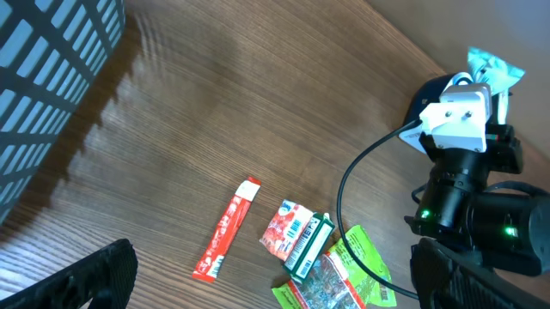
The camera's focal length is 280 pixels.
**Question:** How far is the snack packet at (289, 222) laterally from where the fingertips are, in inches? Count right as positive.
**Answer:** 0.7

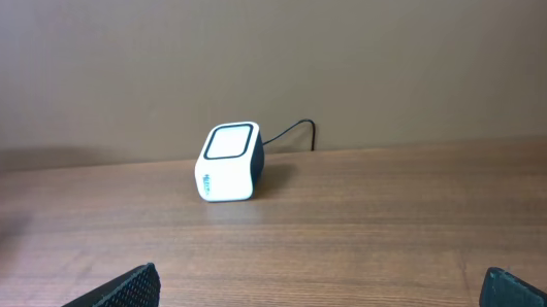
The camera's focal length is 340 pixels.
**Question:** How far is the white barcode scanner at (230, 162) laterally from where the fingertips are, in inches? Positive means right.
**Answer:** -5.4

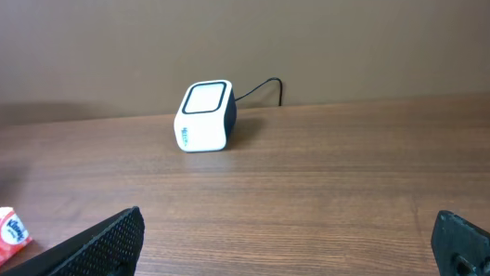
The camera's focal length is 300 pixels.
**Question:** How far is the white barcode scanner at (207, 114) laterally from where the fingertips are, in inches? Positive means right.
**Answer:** -5.4

